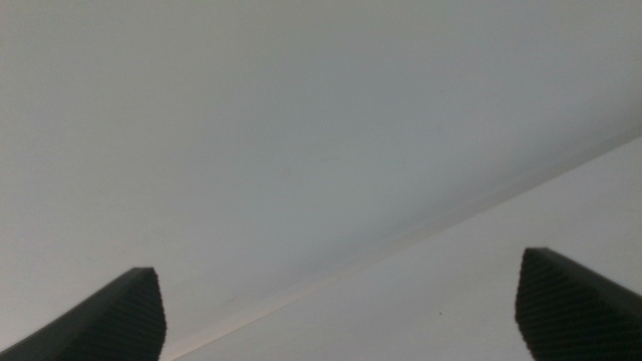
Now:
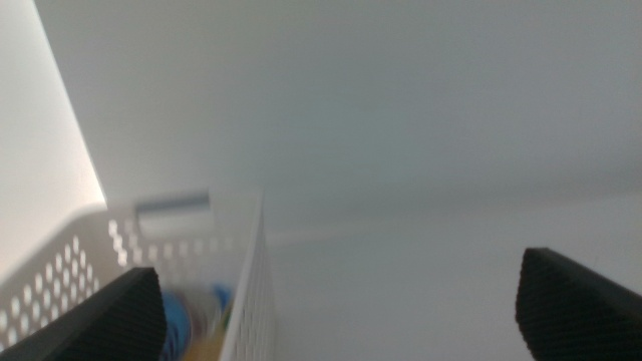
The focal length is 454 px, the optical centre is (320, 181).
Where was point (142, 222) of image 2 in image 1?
out of view
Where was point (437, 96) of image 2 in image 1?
[282, 179]
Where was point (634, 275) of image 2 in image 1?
[470, 306]
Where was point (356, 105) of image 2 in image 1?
[207, 208]
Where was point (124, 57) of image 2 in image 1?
out of view
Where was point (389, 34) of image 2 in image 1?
[223, 140]
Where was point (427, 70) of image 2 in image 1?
[267, 161]
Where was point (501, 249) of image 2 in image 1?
[366, 301]
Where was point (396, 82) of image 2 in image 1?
[241, 178]
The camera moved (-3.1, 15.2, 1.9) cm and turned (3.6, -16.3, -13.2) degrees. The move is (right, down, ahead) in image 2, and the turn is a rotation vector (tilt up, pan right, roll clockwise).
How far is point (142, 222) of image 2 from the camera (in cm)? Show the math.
In image 1: out of view, so can't triangulate
Depth by eye ≈ 45.5 cm
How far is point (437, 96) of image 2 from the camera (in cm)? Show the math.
In image 1: (282, 179)
Lens distortion: small
With the camera's turn undone = (282, 179) rotated by (-3.6, 16.3, 13.2) degrees = (410, 214)
Shift in y = 214 - 96 = 118 px
Pixels from centre = 214 - 181 = 33 px
Depth = (focal length · move down - pixels from centre · move ahead) / shift = (454 · 15.2 - 33 · 1.9) / 118 = (6900.8 - 62.7) / 118 = 6838.1 / 118 = 58.0 cm
